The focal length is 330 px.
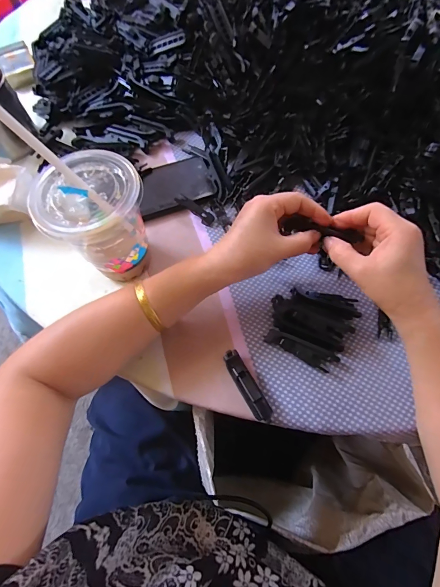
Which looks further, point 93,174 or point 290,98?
point 290,98

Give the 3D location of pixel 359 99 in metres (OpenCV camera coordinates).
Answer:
(0.166, -0.231, 0.387)

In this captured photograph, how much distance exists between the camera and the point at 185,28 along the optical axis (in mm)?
453

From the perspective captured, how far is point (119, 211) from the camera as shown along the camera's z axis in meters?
0.284

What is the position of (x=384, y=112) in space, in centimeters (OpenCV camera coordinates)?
(19.4, -21.3, 38.4)

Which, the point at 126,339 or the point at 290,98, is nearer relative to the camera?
the point at 126,339

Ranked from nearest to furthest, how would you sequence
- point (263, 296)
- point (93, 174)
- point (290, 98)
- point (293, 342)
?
point (93, 174)
point (293, 342)
point (263, 296)
point (290, 98)

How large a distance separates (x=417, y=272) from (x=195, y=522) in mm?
348

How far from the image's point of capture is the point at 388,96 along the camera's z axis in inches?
14.92

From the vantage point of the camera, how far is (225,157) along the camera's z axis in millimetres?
429

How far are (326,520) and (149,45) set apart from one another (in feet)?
2.468

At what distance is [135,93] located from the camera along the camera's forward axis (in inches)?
18.35

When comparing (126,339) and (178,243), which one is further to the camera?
(178,243)

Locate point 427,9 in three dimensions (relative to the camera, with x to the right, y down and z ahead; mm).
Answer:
(248, -339, 388)

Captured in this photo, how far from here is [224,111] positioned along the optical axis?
17.67 inches

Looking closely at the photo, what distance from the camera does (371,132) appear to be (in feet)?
1.277

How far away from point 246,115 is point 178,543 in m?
0.505

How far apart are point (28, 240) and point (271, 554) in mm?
492

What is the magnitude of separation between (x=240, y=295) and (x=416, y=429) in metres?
0.214

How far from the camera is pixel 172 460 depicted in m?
0.524

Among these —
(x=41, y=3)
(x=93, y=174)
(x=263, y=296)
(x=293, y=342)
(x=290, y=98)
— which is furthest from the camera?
(x=41, y=3)

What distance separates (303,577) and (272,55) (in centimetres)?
63.9

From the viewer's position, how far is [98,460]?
52.8cm
